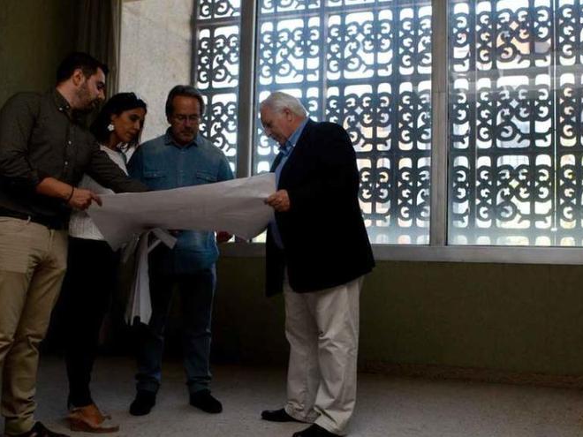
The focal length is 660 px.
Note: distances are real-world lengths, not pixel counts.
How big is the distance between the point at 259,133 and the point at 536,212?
172 centimetres

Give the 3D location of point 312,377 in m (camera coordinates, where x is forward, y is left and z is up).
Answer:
(2.59, -0.08, -0.63)

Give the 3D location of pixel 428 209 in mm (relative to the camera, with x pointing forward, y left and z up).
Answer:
(3719, -778, 50)

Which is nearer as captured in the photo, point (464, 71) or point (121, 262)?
point (121, 262)

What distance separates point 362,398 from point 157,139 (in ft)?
4.94

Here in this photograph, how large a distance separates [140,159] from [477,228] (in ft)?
6.21

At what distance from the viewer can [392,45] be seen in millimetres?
3832

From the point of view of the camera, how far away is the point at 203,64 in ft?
14.1

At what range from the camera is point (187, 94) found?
2.72 metres

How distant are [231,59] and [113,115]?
6.12 feet

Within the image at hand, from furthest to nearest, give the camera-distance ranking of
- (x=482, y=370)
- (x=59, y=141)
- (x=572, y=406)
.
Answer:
(x=482, y=370)
(x=572, y=406)
(x=59, y=141)

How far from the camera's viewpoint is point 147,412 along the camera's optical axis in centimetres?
268

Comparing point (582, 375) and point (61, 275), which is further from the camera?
point (582, 375)

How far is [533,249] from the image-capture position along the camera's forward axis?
11.4ft

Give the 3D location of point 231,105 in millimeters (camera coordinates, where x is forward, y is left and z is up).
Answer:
(4199, 379, 719)

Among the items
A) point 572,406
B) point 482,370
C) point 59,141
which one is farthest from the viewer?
point 482,370

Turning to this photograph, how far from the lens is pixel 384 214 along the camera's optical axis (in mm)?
3794

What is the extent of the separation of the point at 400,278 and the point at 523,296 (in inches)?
26.1

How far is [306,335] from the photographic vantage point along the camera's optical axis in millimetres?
2579

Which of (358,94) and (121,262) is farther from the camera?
(358,94)

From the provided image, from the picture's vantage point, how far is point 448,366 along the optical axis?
11.8 feet

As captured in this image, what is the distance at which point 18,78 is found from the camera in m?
4.05

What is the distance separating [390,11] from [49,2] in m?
2.22
